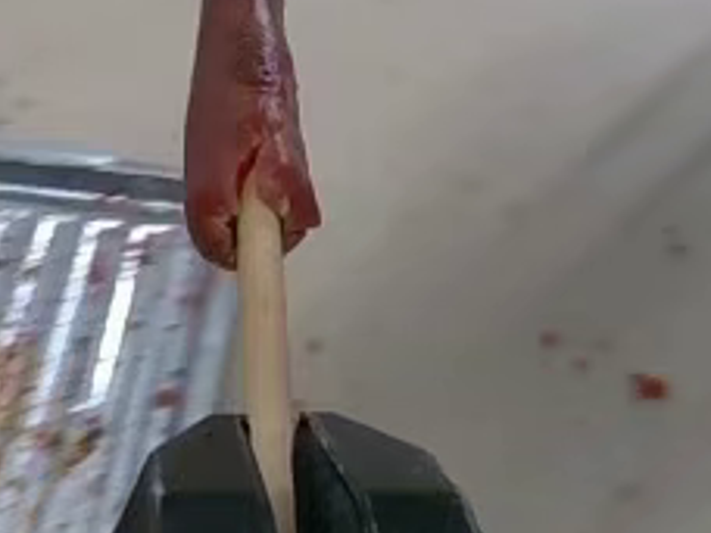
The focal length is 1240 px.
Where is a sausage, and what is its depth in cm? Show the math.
Pixel: (244, 79)
Endpoints: (192, 86), (294, 75)
Span in pixels = sqrt((294 - 192)^2 + (86 - 75)^2) = 103 px
Real span ≈ 1.2 cm
Distance = focal length * real span / span in pixels = 1240 * 1.2 / 103 = 14.4 cm
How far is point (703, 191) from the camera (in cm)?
32.8
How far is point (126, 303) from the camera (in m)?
0.30
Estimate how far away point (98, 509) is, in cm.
25.7
